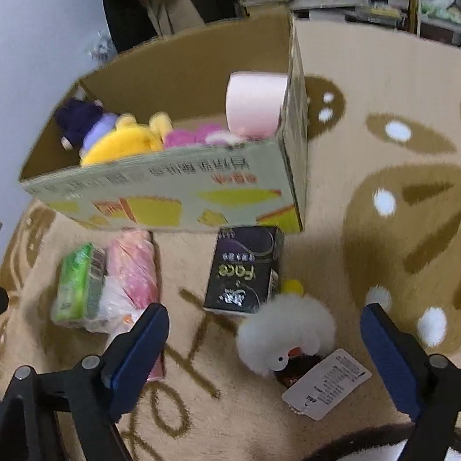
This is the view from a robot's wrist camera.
After rotating the image 180 degrees, does the black tissue pack at pixel x=246, y=271 appear to the left of the paper tag at pixel x=326, y=382?
=> No.
If this photo were printed as a transparency, would the green tissue pack at pixel x=76, y=281 appear on the left or right when viewed face-up?
=> Left.
The arm nudges the green tissue pack at pixel x=76, y=281 directly toward the black tissue pack at pixel x=246, y=271. In which image direction does the green tissue pack at pixel x=76, y=281 move, left or right?
=> Right.
In a top-to-bottom list of what's in the photo, would the black tissue pack at pixel x=246, y=271 be placed ahead of the white fluffy toy?
=> Yes.
If pixel rows were numbered from the bottom of the photo upward, which of the white fluffy toy or the black tissue pack at pixel x=246, y=271 would sit on a lower-numbered row?
=> The white fluffy toy.
